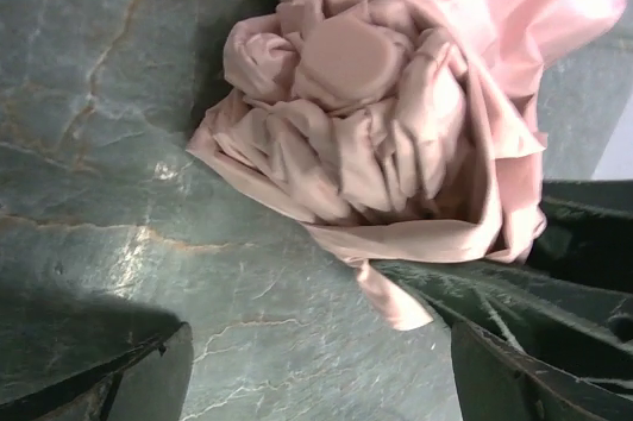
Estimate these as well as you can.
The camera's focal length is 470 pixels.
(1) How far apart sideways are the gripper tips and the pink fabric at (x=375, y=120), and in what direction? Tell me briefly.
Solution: Roughly 13 millimetres to the right for the pink fabric.
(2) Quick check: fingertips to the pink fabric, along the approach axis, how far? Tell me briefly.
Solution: Something like 14 millimetres.
